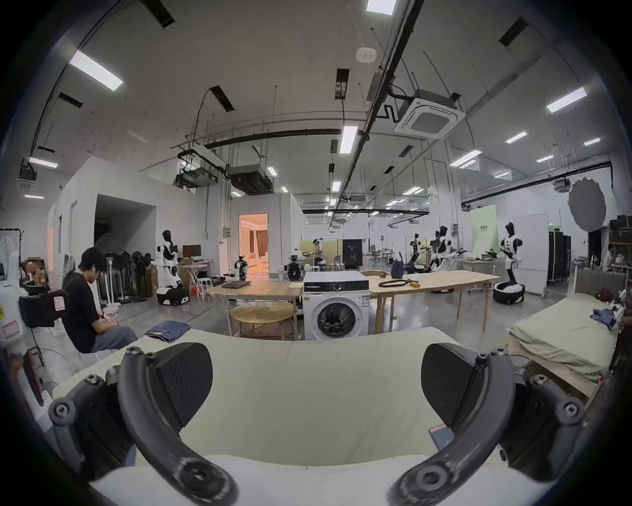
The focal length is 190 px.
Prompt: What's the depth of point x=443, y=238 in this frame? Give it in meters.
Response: 3.719

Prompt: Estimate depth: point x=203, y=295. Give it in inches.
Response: 157.8

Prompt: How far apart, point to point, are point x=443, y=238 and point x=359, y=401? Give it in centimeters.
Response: 433.0

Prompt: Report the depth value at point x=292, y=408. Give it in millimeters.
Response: 532

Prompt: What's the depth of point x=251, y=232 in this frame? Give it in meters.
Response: 6.924

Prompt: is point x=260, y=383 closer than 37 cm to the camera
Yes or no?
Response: No.

